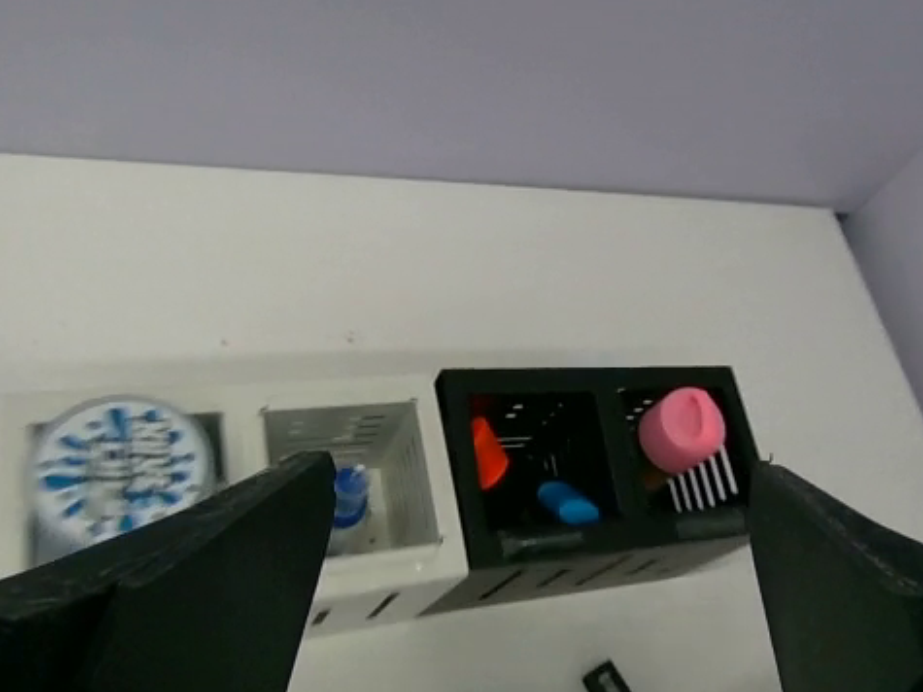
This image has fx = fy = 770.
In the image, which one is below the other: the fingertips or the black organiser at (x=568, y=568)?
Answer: the black organiser at (x=568, y=568)
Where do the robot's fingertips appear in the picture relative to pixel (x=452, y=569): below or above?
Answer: above
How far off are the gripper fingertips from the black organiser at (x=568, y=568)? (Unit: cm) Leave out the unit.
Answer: 27.6
